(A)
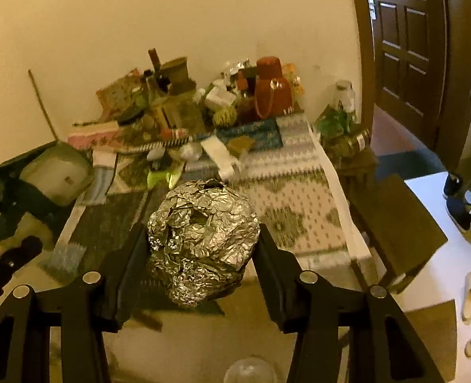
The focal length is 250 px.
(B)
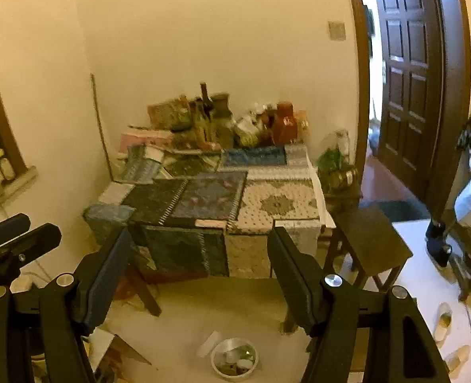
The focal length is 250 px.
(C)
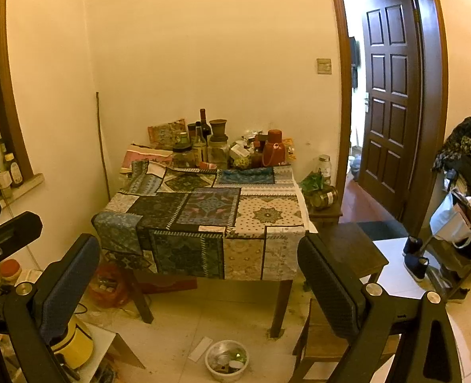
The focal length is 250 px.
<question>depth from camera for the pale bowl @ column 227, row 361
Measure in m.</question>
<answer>Approx. 0.868 m</answer>
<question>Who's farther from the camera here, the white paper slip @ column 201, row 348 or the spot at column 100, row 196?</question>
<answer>The spot at column 100, row 196</answer>
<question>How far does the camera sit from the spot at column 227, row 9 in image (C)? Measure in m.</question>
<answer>Approx. 0.974 m</answer>
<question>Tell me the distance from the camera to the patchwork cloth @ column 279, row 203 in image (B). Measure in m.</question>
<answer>Approx. 0.657 m</answer>
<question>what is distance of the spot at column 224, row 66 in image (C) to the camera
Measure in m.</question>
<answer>Approx. 1.122 m</answer>
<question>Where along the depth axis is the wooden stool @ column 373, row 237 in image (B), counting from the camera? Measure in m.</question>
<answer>Approx. 0.828 m</answer>
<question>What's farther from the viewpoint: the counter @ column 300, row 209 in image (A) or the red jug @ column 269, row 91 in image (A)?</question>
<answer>The red jug</answer>
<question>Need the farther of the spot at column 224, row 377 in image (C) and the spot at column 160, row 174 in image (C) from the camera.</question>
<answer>The spot at column 160, row 174 in image (C)</answer>
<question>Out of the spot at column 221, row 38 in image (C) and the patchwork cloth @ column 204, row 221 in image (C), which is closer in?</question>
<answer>The patchwork cloth @ column 204, row 221 in image (C)</answer>
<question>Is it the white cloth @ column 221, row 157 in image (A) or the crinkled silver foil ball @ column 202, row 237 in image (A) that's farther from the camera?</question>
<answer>The white cloth</answer>
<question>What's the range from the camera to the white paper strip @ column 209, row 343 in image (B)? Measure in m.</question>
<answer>Approx. 0.937 m</answer>
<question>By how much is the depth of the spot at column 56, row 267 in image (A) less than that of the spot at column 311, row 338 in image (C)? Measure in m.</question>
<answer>0.186 m</answer>
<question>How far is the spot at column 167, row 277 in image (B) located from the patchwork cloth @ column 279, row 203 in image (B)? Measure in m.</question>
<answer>Approx. 0.829 m</answer>
